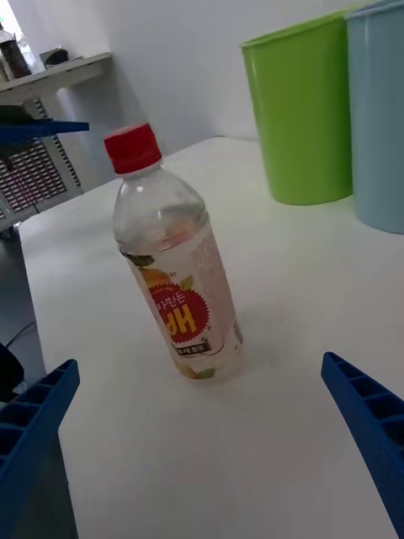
the bottle distance to camera: 22 centimeters
the bottle span across: 6 centimeters
